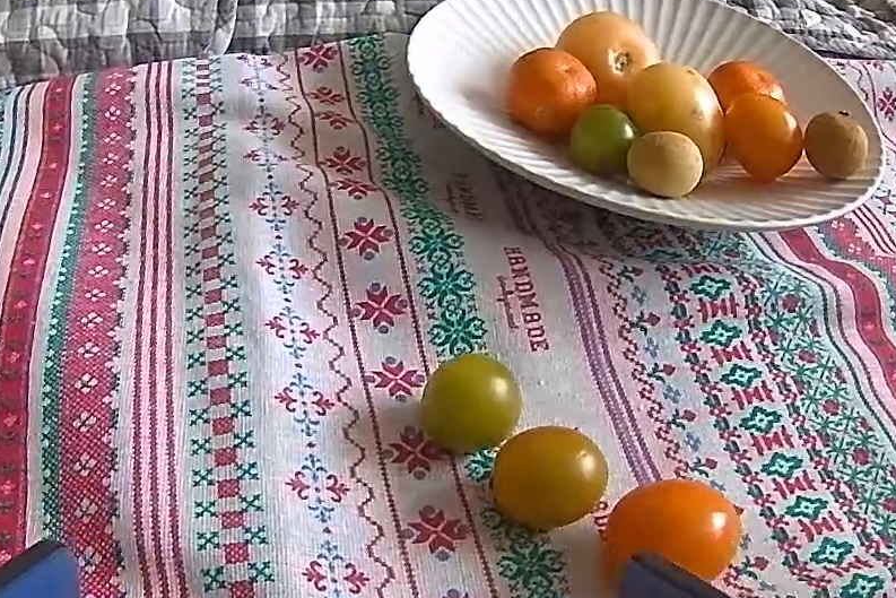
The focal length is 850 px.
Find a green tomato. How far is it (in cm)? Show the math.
Pixel: (471, 408)
Edges: (422, 403), (521, 403)
Apparent size = 521 - 422 = 99 px
Actual size ≈ 2.9 cm
Depth = focal length × actual size / apparent size = 850 × 2.9 / 99 = 24.9 cm
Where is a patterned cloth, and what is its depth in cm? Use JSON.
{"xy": [145, 317], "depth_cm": 27.5}
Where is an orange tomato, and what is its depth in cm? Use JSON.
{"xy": [759, 128], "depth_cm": 29.6}
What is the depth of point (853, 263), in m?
0.293
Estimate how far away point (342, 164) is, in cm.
33.6
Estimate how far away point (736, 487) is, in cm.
23.6
